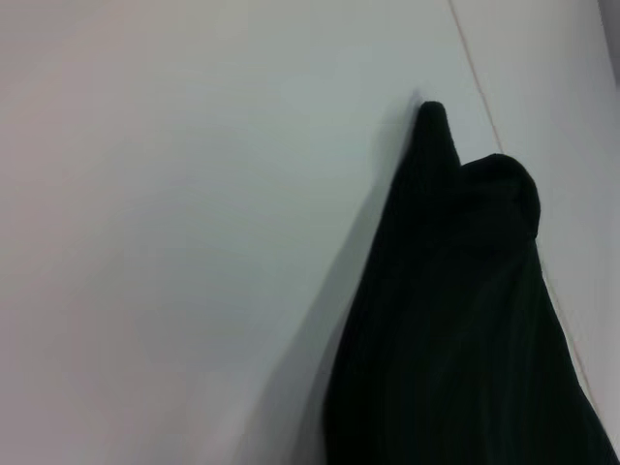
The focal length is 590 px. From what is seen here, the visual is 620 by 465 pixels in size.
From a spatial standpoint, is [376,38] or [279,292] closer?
[279,292]

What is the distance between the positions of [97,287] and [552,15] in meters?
0.533

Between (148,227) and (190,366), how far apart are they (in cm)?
3.7

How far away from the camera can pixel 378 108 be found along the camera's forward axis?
0.255 metres

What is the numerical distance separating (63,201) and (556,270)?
1.361 ft

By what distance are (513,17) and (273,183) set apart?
12.86 inches

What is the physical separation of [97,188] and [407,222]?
155 millimetres

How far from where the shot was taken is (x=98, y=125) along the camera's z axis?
5.40 inches

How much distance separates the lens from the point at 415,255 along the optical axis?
9.90 inches

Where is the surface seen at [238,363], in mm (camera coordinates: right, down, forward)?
(-18, 36, 167)

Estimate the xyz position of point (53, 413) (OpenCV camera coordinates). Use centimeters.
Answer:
(-5.1, 3.6, 12.1)

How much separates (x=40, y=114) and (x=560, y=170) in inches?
18.48

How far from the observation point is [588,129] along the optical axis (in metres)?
0.618

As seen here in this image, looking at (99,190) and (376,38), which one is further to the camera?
(376,38)

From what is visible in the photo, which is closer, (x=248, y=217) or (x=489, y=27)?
(x=248, y=217)

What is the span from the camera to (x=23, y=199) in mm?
121

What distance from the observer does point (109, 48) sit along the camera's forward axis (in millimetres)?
142

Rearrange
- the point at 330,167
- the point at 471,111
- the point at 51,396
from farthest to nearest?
the point at 471,111 > the point at 330,167 > the point at 51,396

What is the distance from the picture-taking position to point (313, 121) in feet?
0.698

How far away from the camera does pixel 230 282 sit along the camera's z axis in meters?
0.168

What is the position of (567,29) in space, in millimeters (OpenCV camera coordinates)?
(259, -203, 585)

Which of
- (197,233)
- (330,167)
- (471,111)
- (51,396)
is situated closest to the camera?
(51,396)

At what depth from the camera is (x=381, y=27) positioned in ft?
0.872
